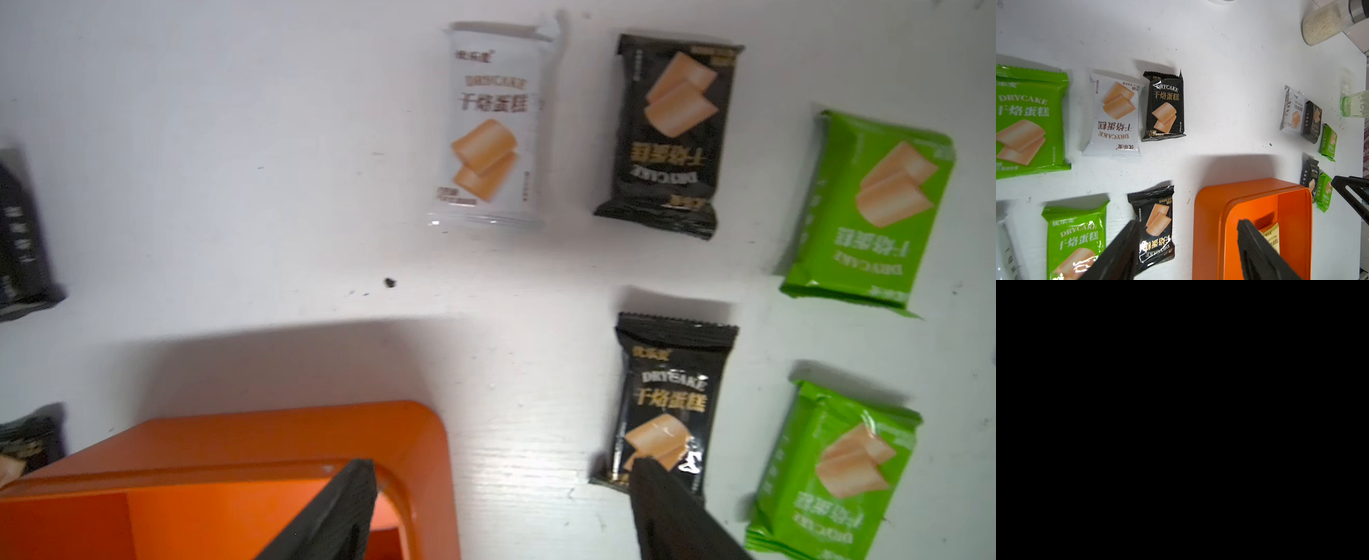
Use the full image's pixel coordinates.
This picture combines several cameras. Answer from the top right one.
Give me the side offset to the orange box @ (1211, 206), measured from the fingertips. Use metres.
0.025 m right
Given the gripper's current pointing direction, how far ahead of the fingertips is the orange box @ (1211, 206)? Use metres.
0.068 m
